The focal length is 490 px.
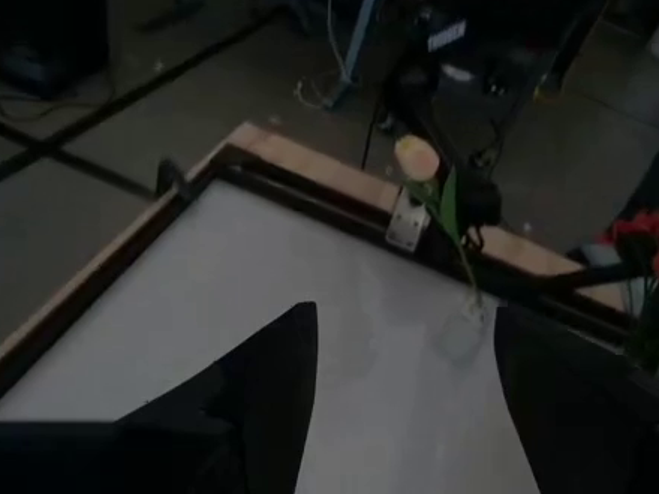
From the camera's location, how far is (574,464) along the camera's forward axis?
71 millimetres

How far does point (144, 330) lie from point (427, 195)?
34.3 cm

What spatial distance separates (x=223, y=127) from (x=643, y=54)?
5099 mm

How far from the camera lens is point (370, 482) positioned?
1.609 ft

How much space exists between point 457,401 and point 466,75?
245.8 cm

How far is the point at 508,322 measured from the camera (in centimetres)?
9.6

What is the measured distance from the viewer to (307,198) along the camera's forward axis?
77.4cm

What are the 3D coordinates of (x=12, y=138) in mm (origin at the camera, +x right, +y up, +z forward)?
(-1226, 423, 1966)

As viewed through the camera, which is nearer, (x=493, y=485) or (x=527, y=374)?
(x=527, y=374)

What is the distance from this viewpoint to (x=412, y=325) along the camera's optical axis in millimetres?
659

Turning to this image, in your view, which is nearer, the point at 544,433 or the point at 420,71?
the point at 544,433

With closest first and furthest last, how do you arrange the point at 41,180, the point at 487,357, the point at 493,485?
the point at 493,485, the point at 487,357, the point at 41,180

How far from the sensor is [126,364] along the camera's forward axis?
51.9 centimetres

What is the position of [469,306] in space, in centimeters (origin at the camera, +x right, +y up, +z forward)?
(17.9, -7.5, 60.6)

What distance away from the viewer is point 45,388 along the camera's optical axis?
482 mm

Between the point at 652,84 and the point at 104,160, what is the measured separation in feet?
17.706

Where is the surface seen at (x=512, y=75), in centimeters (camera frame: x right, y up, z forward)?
(109.4, 102.3, 279.9)

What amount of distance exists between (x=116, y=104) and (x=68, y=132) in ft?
1.021

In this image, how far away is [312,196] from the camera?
0.784 meters

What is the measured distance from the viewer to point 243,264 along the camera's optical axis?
2.172ft

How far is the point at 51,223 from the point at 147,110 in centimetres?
85.6

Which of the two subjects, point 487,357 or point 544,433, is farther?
point 487,357

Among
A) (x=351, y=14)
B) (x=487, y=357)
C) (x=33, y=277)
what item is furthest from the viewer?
(x=351, y=14)
